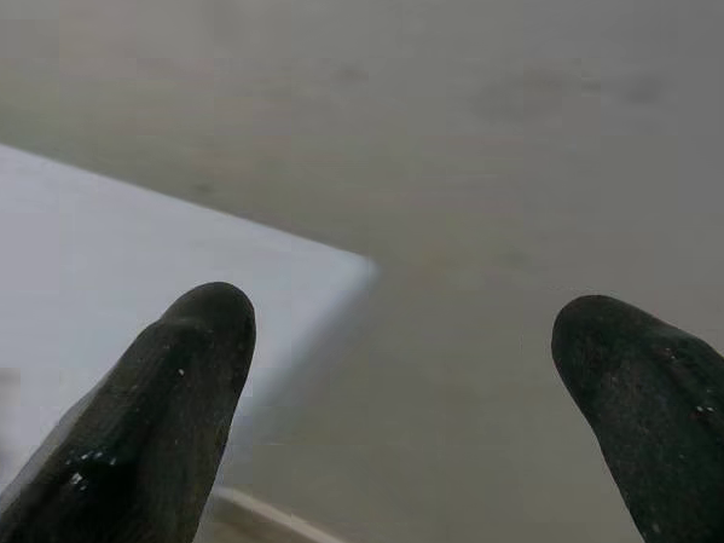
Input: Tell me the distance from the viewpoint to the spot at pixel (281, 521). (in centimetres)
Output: 91.2 centimetres or so.
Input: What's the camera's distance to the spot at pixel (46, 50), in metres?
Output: Maybe 0.801 metres.
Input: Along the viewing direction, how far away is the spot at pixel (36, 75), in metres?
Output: The depth is 0.819 metres.
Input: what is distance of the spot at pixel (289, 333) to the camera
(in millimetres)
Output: I'd estimate 338 millimetres.
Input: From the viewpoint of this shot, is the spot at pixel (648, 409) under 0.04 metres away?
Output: No
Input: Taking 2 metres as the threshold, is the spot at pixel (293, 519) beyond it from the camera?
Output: No
